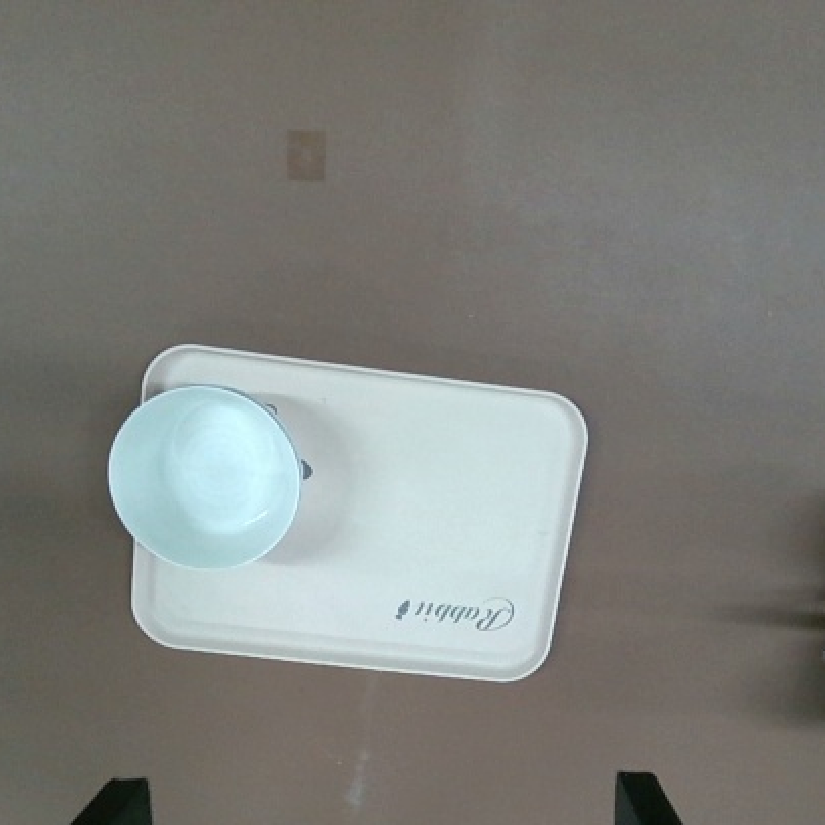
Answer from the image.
With the gripper fingers opening to 160 millimetres, is the white bowl near [203, 466] narrow enough to fit between them? (yes/no)
Yes.
For the white bowl near [203, 466] to end up horizontally centred in the image, which way sideways does it need to move?
Right.
